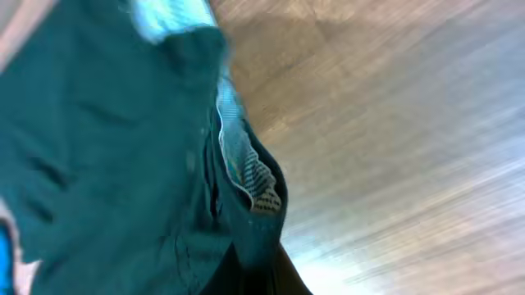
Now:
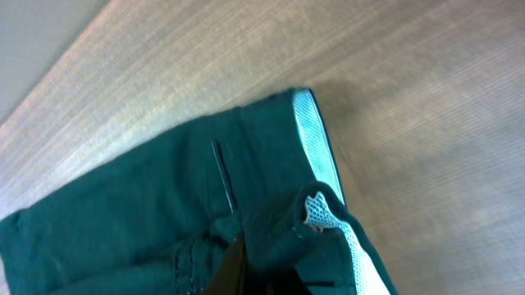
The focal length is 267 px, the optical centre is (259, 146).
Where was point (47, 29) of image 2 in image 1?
out of view
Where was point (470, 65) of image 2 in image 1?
out of view
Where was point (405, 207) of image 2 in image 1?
[362, 42]
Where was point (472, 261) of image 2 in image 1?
[412, 70]
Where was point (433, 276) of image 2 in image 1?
[386, 90]
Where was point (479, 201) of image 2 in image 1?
[414, 23]
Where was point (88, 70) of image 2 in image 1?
out of view
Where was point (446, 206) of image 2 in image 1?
[392, 33]
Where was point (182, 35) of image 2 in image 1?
out of view
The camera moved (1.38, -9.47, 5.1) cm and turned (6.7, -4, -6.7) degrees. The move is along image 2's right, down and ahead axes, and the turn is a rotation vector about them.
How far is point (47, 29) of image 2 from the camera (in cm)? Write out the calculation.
Same point in image 1: out of view, so can't triangulate
Depth ≈ 33.5 cm
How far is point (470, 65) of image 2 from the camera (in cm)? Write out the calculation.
Same point in image 1: out of view, so can't triangulate
Depth ≈ 17.2 cm
